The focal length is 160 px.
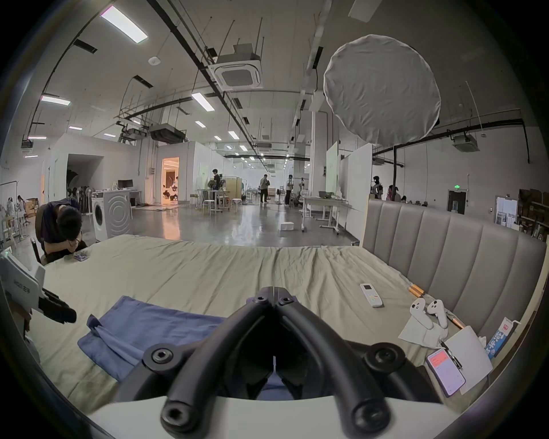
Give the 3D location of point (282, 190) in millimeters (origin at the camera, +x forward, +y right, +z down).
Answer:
(7221, 368, -1302)

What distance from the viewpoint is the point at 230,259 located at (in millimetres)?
821

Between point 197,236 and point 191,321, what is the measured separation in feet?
9.03

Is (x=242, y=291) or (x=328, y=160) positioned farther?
(x=328, y=160)

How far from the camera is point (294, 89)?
4.92m

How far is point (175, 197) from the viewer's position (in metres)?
6.77

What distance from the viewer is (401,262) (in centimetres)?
63.8

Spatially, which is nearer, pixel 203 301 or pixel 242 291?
pixel 203 301

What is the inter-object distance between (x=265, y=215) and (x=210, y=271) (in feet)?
14.92

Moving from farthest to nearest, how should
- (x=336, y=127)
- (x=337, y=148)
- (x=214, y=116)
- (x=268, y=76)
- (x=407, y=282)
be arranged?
(x=214, y=116)
(x=336, y=127)
(x=268, y=76)
(x=337, y=148)
(x=407, y=282)

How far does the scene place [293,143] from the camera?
7.39m

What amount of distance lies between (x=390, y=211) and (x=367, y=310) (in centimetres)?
58.6

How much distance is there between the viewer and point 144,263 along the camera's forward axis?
63.7cm

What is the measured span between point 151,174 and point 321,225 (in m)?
7.59

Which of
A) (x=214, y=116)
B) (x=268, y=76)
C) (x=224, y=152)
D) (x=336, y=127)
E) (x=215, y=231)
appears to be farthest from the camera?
(x=224, y=152)

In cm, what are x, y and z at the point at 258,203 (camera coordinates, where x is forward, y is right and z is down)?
(722.3, -73.5, -70.7)

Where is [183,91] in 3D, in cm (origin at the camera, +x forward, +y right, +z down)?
(373.4, -307.9, -431.6)

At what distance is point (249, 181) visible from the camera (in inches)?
291.00

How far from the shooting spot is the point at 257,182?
7.41m

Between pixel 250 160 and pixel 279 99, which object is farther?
pixel 250 160

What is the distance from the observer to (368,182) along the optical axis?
94.19 inches

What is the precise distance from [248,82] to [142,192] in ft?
20.90

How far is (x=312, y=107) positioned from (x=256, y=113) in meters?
3.54
